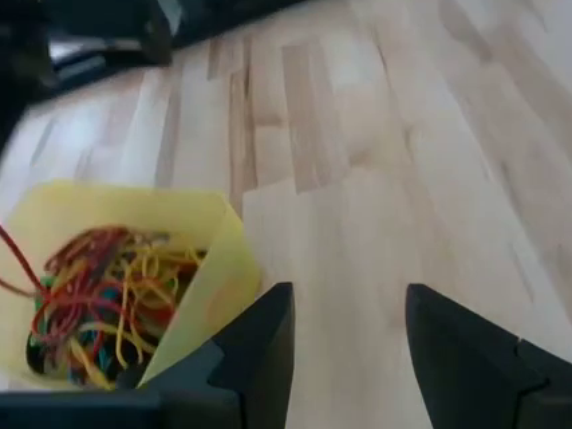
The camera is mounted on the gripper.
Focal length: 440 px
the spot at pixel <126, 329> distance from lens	25.2 centimetres
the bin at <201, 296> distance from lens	22.7 centimetres
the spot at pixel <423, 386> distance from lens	9.0 centimetres
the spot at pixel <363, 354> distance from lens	23.1 centimetres
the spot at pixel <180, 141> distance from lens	42.1 centimetres
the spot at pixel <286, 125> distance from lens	37.9 centimetres
